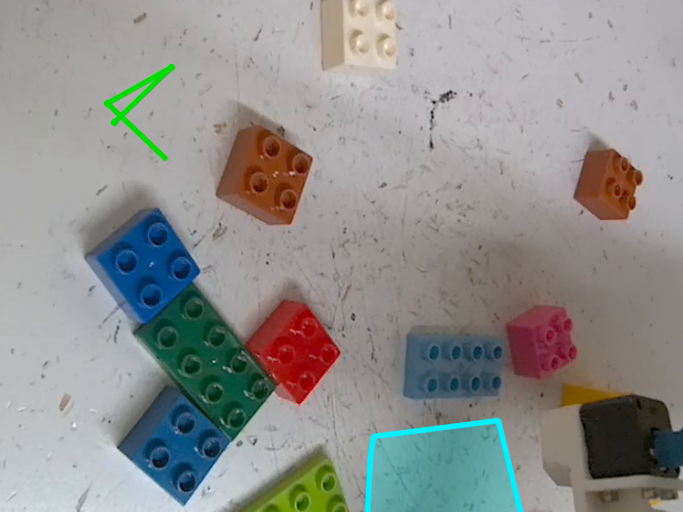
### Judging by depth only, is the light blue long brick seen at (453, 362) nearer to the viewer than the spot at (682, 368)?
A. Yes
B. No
A

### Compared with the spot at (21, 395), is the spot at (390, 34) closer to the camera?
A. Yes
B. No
B

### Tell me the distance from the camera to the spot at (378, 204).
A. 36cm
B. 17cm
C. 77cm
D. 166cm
A

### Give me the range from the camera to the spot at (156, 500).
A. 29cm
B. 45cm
A

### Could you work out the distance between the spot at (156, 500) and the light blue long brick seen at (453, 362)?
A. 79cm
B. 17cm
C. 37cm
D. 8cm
B

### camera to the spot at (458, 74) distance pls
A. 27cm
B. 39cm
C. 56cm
B

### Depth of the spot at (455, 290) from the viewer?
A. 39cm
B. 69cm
A

